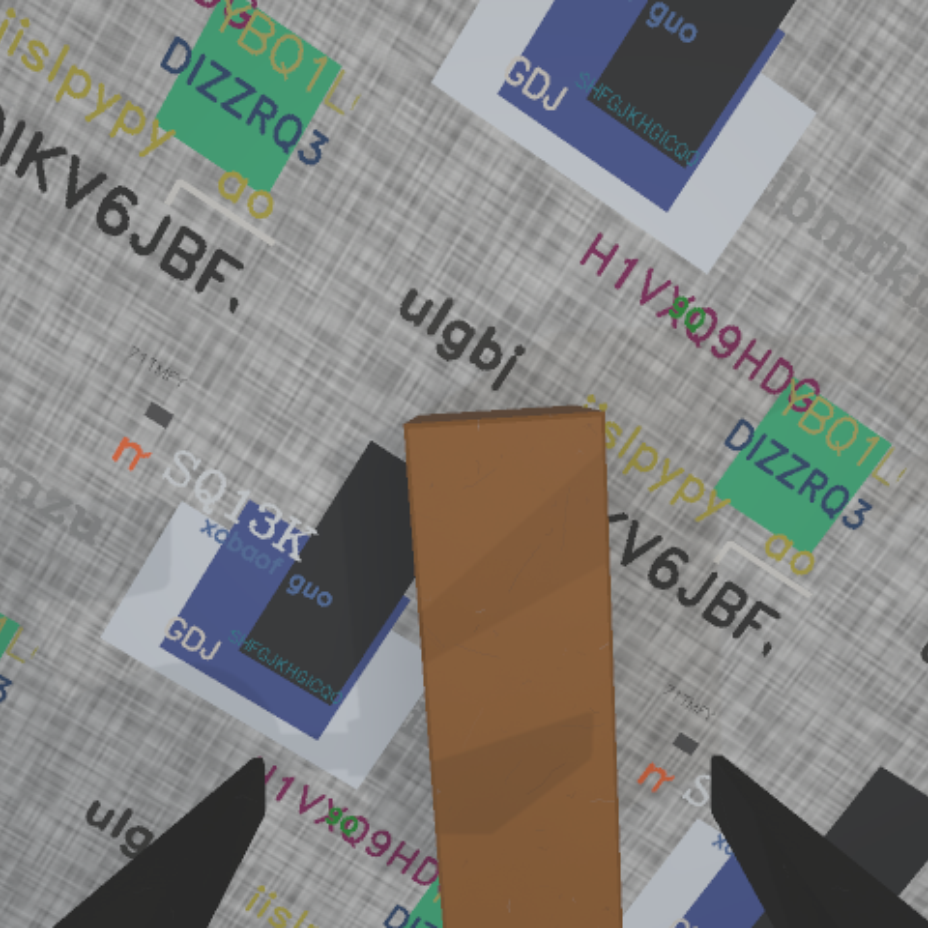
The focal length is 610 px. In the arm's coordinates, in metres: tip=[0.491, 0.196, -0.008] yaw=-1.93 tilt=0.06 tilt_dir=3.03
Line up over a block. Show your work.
Block: at (519, 664)
Where the gripper would land: (483, 701)
Gap right in the picture: about 0.009 m
Gap up in the picture: about 0.010 m
Picture right, in the arm's axes = (cos(yaw), sin(yaw)) = (cos(-1.93), sin(-1.93)) = (-0.352, -0.936)
Picture up, in the arm's axes = (-sin(yaw), cos(yaw)) = (0.936, -0.352)
Move = gap right * picture right + gap up * picture up = 0.009 * (-0.352, -0.936) + 0.010 * (0.936, -0.352) = (0.006, -0.012) m
New position = tip + move = (0.491, 0.196) + (0.006, -0.012) = (0.497, 0.184) m
Length of the move = sqrt(0.006^2 + (-0.012)^2) = 0.013 m
Lined up before the move (within 0.02 m)? 0.013 < 0.02, so yes
